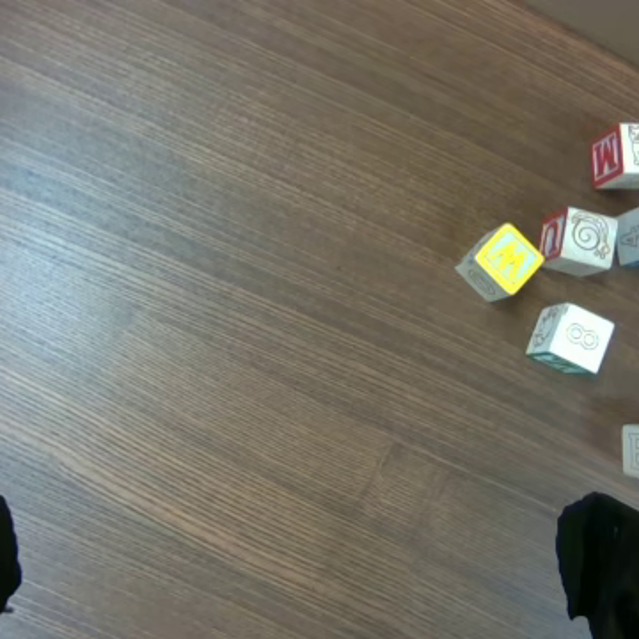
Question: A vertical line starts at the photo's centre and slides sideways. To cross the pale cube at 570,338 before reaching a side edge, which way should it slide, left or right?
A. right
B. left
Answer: A

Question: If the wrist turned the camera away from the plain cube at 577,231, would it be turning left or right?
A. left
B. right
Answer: A

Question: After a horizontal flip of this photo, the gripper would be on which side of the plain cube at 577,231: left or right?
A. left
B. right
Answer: B

